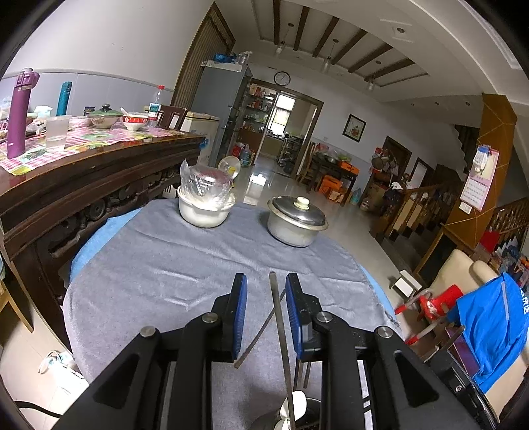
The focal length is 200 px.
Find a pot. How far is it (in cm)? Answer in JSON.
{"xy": [296, 221], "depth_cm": 61.0}
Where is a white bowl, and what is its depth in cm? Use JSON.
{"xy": [204, 218], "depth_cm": 56.3}
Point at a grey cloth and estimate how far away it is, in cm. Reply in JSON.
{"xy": [162, 271], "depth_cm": 38.8}
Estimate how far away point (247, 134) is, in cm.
434.4
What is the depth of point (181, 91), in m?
2.102
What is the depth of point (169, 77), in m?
1.674
